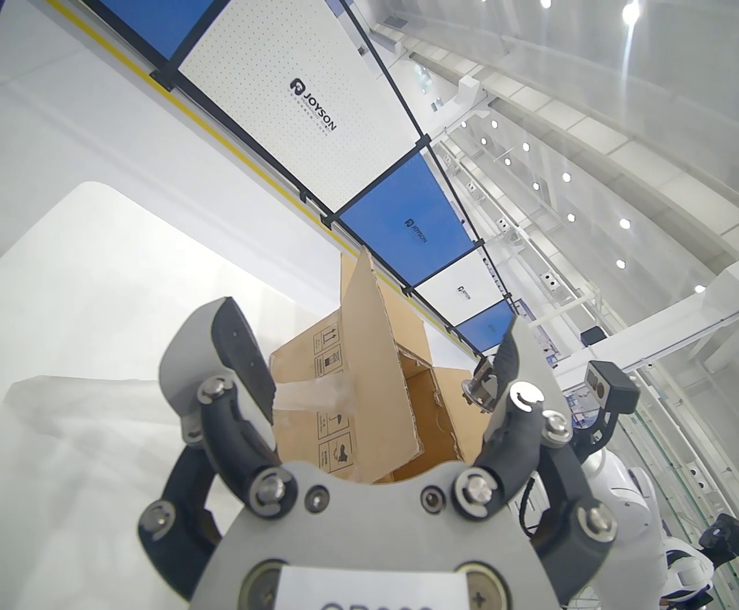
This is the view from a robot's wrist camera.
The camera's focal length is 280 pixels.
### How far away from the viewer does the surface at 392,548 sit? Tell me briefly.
About 7 centimetres.

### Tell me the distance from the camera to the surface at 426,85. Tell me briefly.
879 centimetres or so.

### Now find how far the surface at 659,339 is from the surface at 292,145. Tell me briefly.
Estimated: 733 centimetres.

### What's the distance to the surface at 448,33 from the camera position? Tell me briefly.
I'd say 885 centimetres.

